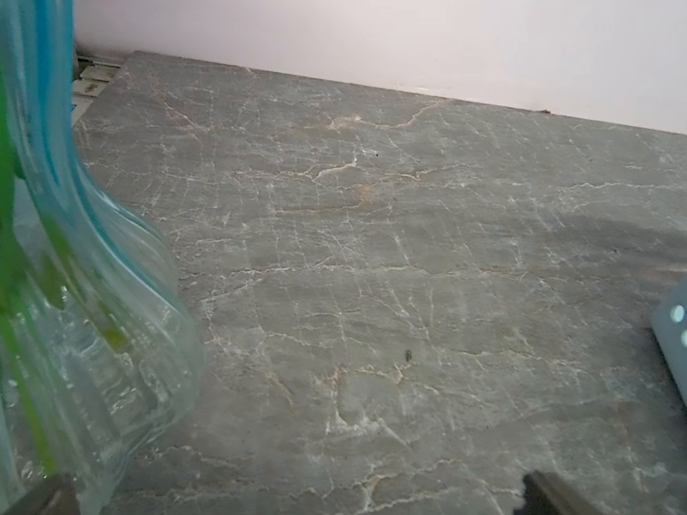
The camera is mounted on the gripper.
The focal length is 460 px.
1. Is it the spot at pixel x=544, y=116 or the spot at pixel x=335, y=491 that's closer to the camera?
spot at pixel x=335, y=491
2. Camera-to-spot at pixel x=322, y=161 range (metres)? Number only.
0.340
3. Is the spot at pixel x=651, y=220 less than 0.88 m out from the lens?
Yes.
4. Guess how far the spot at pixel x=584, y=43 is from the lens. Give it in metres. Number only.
0.429
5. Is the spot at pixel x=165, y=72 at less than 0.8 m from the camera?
Yes.
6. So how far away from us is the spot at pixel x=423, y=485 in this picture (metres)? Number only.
0.199
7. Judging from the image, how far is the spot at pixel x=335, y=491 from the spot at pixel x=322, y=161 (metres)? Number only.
0.216
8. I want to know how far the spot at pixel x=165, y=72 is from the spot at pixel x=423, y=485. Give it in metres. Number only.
0.366
